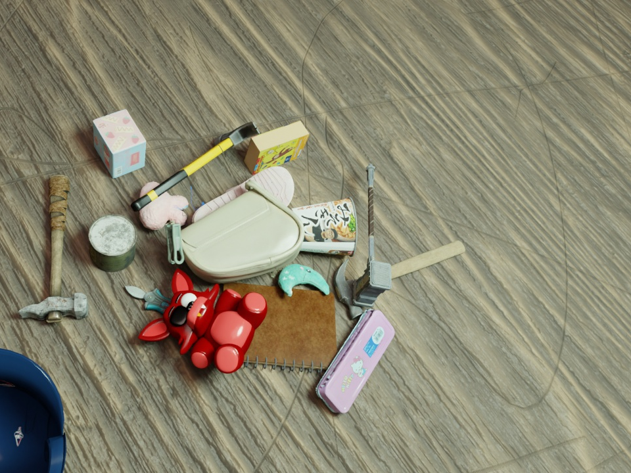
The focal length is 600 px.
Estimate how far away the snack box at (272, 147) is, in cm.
133.3
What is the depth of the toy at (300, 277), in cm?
121.3
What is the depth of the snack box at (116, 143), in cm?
126.7
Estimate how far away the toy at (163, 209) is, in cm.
124.0
